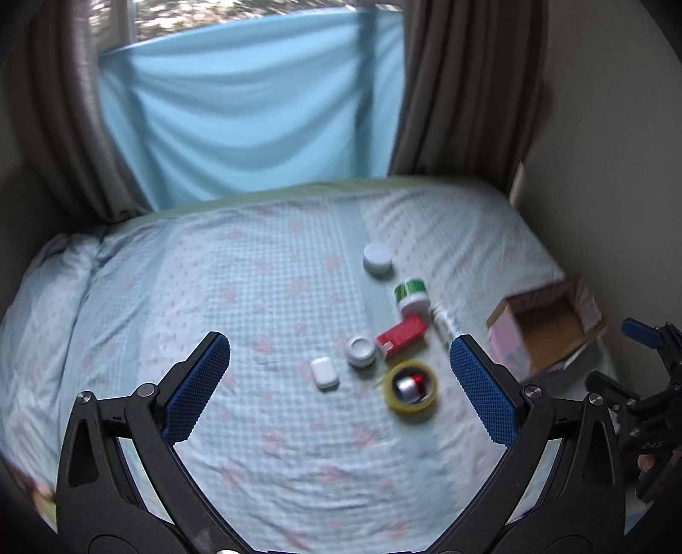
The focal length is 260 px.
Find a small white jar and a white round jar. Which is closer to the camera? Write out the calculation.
Small white jar: at (360, 350), depth: about 45.6 cm
White round jar: at (377, 258), depth: about 60.7 cm
Depths: 45.6 < 60.7
Closer: small white jar
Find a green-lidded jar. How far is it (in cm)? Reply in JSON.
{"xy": [410, 293], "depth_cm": 52.0}
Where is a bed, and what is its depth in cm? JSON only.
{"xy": [255, 298], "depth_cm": 57.3}
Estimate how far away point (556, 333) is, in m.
0.478
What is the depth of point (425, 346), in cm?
50.0
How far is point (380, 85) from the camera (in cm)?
84.9
